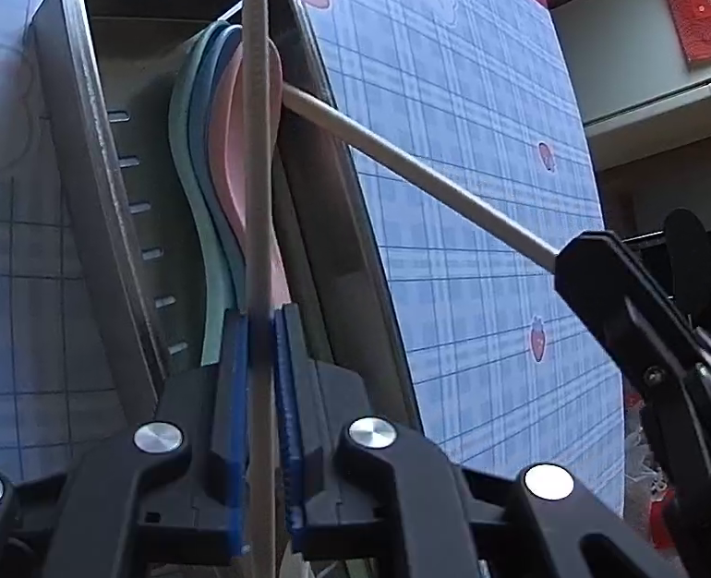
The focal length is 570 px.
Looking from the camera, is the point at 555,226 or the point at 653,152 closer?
the point at 555,226

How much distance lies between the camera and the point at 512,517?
0.257 ft

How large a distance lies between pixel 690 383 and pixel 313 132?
0.474 ft

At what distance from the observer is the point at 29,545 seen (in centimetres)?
6.5

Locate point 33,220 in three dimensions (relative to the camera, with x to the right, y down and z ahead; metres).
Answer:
(-0.094, -0.018, 0.147)

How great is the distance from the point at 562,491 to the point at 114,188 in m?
0.12

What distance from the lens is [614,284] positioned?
0.421 feet

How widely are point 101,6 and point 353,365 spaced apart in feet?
0.51

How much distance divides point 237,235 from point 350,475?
0.331 feet

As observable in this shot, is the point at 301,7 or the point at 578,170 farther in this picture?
the point at 578,170

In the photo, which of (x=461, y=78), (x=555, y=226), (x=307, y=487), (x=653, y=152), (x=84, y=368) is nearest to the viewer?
(x=307, y=487)

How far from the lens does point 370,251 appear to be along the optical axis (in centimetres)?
19.6

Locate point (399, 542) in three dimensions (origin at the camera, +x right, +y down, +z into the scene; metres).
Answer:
(0.007, 0.032, 0.067)

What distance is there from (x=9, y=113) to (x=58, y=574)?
0.14m

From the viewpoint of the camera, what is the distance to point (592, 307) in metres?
0.13

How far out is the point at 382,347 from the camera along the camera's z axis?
0.20 m

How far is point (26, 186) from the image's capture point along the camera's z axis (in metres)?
0.15

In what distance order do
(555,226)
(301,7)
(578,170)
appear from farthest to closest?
1. (578,170)
2. (555,226)
3. (301,7)

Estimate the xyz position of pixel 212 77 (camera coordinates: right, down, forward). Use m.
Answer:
(-0.043, -0.065, 0.163)

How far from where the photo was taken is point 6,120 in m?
0.14

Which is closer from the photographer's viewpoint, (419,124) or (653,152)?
(419,124)

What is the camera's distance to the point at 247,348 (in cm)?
11.7

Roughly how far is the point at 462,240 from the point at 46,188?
230 millimetres
